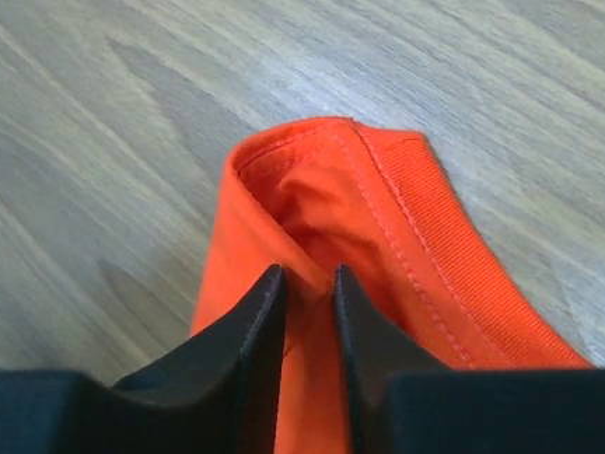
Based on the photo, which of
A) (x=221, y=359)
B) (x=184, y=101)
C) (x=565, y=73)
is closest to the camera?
(x=221, y=359)

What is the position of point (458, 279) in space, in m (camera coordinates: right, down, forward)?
(0.048, 0.016, 0.166)

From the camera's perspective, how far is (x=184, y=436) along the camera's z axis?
0.165 ft

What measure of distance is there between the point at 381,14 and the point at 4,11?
17.0cm

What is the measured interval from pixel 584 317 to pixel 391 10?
0.12 m

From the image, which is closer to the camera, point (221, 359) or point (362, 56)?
point (221, 359)

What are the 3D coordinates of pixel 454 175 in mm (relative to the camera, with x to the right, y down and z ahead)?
(49, -16, 173)

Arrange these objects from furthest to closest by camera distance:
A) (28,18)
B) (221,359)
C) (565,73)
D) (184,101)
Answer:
(28,18) → (184,101) → (565,73) → (221,359)

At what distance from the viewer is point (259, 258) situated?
6.62 inches

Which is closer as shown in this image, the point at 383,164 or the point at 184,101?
the point at 383,164

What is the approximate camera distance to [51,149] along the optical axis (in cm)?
23.2

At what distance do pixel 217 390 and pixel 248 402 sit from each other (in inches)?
0.49

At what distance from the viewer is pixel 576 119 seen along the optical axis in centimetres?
16.0

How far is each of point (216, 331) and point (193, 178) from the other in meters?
0.12

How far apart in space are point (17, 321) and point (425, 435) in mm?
244

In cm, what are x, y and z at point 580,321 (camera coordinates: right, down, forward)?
(8.3, 2.8, 16.0)

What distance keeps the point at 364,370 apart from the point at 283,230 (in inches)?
3.77

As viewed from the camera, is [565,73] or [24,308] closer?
[565,73]

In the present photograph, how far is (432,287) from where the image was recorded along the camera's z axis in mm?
166

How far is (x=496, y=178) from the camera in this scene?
0.17 meters

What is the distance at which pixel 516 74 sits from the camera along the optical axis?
0.544 ft

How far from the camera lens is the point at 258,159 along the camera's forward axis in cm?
17.6

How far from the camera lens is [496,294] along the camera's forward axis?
0.17 meters
